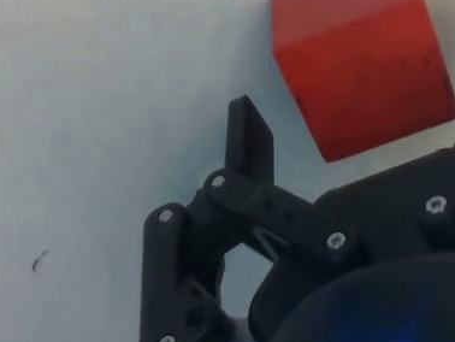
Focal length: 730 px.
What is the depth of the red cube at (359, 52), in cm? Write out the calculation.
True size ≈ 4.9 cm
Edge pixels: (285, 79), (433, 27)
Apparent size = √((433 - 285)² + (79 - 27)²) = 157 px
Distance = focal length · true size / apparent size = 730 · 4.9 / 157 = 22.8 cm
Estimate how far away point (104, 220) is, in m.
0.33
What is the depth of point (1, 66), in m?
0.29
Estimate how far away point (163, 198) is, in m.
0.33
